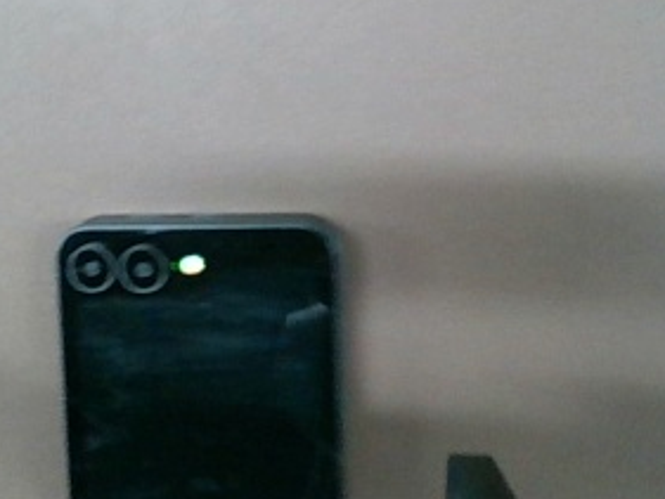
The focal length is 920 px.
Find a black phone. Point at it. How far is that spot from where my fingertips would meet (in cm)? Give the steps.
Where the fingertips would meet: pixel (184, 475), depth: about 16.4 cm
Black phone: pixel (199, 318), depth: about 23.5 cm
Ahead = object depth - fingertip depth = 23.5 - 16.4 = 7.1 cm
Right of the fingertips: about -0.1 cm
Down from the fingertips: about -1.5 cm
Straight-line distance = sqrt(ahead^2 + right^2 + down^2) = sqrt(7.1^2 + (-0.1)^2 + (-1.5)^2) = 7.3 cm
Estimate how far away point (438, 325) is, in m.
0.238
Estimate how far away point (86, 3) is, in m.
0.243
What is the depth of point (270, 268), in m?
0.231
